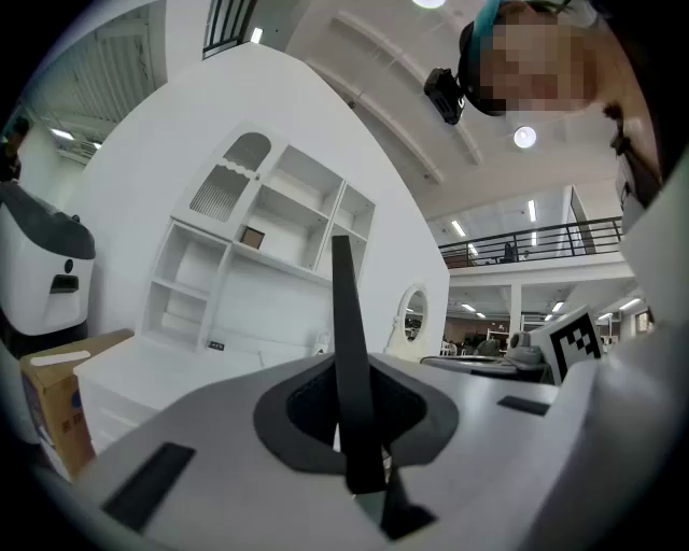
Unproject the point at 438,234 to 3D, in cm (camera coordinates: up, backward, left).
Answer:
(145.8, -539.4, -335.7)

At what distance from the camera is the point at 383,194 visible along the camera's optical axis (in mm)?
1509

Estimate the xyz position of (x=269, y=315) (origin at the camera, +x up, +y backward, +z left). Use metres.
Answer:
(-0.245, -0.879, 0.448)

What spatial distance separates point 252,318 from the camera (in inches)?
32.32

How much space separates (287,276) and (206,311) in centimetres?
50.6

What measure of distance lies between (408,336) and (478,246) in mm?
3906

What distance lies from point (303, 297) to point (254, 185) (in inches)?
26.94

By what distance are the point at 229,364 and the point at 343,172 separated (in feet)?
4.909

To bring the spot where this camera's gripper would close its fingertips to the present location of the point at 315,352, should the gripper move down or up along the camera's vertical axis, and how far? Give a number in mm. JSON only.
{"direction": "down", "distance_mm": 401}

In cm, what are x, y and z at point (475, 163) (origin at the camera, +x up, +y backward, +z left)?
(339.9, -361.3, -392.9)

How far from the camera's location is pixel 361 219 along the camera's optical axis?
115.7 centimetres

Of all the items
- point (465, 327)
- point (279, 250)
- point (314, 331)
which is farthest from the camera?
point (465, 327)

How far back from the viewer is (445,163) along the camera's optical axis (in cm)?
404.4

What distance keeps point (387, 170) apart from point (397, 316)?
1554mm

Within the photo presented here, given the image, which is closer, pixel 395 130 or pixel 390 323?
pixel 390 323

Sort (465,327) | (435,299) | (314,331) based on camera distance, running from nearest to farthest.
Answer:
1. (314,331)
2. (435,299)
3. (465,327)

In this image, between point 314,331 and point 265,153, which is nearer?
point 265,153

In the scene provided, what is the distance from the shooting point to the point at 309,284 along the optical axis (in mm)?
1037

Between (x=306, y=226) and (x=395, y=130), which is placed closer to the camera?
(x=306, y=226)

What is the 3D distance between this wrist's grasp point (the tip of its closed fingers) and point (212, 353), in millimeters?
825

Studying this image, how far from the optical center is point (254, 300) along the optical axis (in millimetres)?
837

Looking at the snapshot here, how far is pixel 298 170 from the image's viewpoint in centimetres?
91.5

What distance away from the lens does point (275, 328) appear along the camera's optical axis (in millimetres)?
890

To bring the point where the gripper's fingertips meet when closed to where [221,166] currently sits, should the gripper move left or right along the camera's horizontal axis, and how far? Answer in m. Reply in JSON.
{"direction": "left", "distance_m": 0.568}

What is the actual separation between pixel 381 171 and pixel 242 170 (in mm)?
1404

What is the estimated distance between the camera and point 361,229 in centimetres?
109.9

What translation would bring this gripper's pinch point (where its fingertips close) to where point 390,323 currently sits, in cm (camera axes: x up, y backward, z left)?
(-39.8, -130.4, -38.7)
